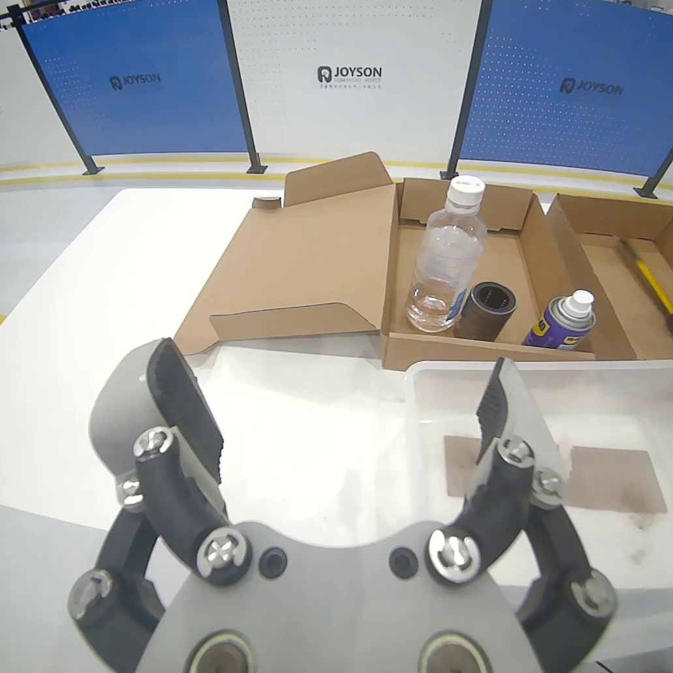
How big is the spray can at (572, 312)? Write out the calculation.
True span ~ 6.5 cm
Edge pixels: (545, 347), (589, 292)
Span in the image = sqrt((589 - 545)**2 + (347 - 292)**2) = 70 px
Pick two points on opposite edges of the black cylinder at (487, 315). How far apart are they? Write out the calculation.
True span ~ 4.8 cm
Edge pixels: (465, 302), (504, 325)
Span in the image = sqrt((504 - 465)**2 + (325 - 302)**2) = 45 px
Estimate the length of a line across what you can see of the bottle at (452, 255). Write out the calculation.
True span ~ 5.8 cm
Edge pixels: (421, 246), (477, 262)
Span in the image = sqrt((477 - 421)**2 + (262 - 246)**2) = 58 px
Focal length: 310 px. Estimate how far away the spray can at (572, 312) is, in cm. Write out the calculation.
Distance from the camera = focal length * true span / span in the image = 310 * 6.5 / 70 = 28.8 cm
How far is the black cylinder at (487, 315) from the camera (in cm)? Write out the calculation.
Distance from the camera = focal length * true span / span in the image = 310 * 4.8 / 45 = 33.1 cm
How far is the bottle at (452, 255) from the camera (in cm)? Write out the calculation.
Distance from the camera = focal length * true span / span in the image = 310 * 5.8 / 58 = 31.0 cm
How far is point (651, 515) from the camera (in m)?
0.270
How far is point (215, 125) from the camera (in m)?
2.237
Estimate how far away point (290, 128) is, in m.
2.199
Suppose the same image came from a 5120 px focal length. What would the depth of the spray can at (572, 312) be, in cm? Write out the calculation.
Distance from the camera = focal length * true span / span in the image = 5120 * 6.5 / 70 = 475.4 cm
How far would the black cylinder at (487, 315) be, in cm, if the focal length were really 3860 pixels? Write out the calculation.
Distance from the camera = focal length * true span / span in the image = 3860 * 4.8 / 45 = 411.7 cm
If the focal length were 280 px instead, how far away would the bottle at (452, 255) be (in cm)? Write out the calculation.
Distance from the camera = focal length * true span / span in the image = 280 * 5.8 / 58 = 28.0 cm
